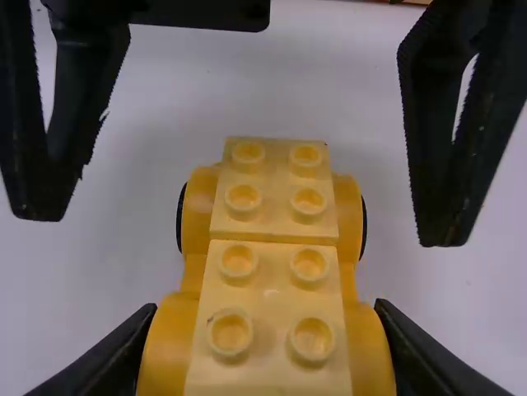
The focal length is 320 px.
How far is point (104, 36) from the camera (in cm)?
10.2
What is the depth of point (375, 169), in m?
0.170
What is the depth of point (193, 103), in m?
0.197
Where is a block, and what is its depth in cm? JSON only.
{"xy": [275, 195], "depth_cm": 8.6}
